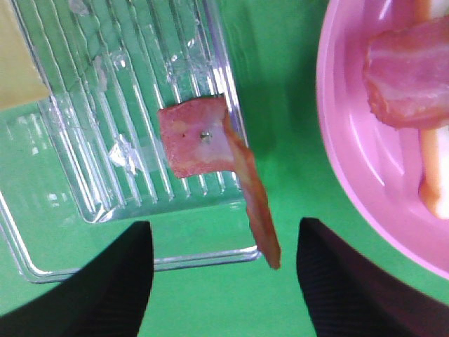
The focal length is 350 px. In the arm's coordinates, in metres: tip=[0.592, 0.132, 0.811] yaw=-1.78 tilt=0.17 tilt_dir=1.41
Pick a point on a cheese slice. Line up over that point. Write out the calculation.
Cheese slice: at (22, 87)
Going straight down, the gripper lands at: (245, 158)
Offset right in the image ≈ -0.123 m
Offset up in the image ≈ 0.034 m
Image right, in the arm's axes = (cos(yaw), sin(yaw)) = (cos(-1.78), sin(-1.78)) = (-0.208, -0.978)
Image up, in the arm's axes = (-sin(yaw), cos(yaw)) = (0.978, -0.208)
Move = offset right × image right + offset up × image up = -0.123 × (-0.208, -0.978) + 0.034 × (0.978, -0.208) = (0.059, 0.113) m
New position = tip + move = (0.592, 0.132) + (0.059, 0.113) = (0.651, 0.245) m
Distance to move = √(0.059² + 0.113²) = 0.127 m
Lined up to begin with (within 0.02 m)? 0.127 ≥ 0.02, so no
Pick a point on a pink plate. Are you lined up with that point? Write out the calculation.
Pink plate: at (374, 158)
Going straight down, the gripper lands at: (245, 158)
Offset right in the image ≈ 0.064 m
Offset up in the image ≈ 0.011 m
Image right, in the arm's axes = (cos(yaw), sin(yaw)) = (cos(-1.78), sin(-1.78)) = (-0.208, -0.978)
Image up, in the arm's axes = (-sin(yaw), cos(yaw)) = (0.978, -0.208)
Move = offset right × image right + offset up × image up = 0.064 × (-0.208, -0.978) + 0.011 × (0.978, -0.208) = (-0.003, -0.065) m
New position = tip + move = (0.592, 0.132) + (-0.003, -0.065) = (0.589, 0.067) m
Distance to move = √((-0.003)² + (-0.065)²) = 0.065 m
Lined up (within 0.02 m)? 0.065 ≥ 0.02, so no
